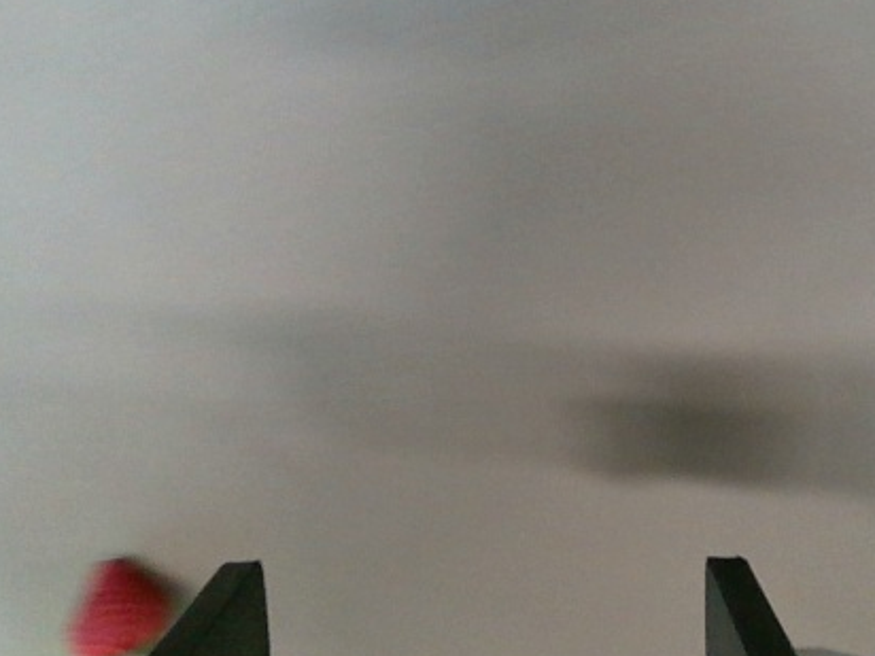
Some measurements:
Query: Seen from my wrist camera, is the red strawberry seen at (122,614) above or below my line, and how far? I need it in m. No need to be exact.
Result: 0.07 m down
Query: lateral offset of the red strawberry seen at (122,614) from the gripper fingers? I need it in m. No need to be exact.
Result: 0.14 m left
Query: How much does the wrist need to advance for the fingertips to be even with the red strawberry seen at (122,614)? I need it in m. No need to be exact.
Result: 0.12 m
